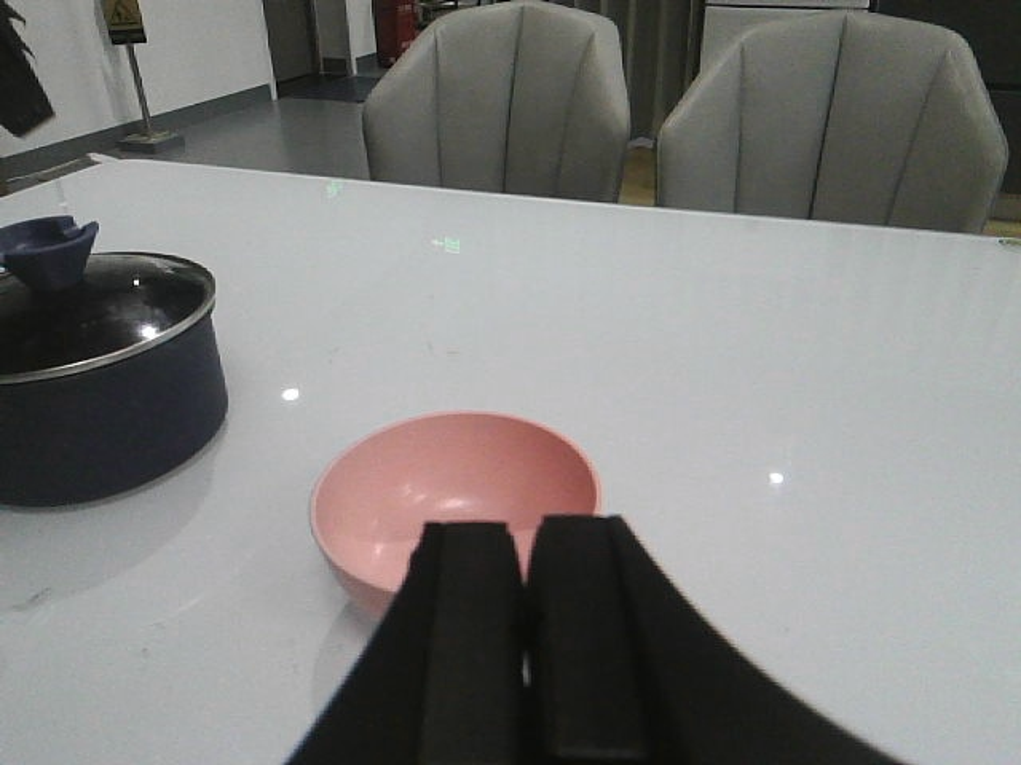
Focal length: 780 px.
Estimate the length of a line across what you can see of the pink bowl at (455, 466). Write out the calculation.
Real size ≈ 13.3 cm
Edges: (317, 541), (583, 455)
Apparent size = √((583 − 317)² + (541 − 455)²) = 280 px
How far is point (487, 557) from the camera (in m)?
0.104
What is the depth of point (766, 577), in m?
0.399
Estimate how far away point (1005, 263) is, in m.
0.744
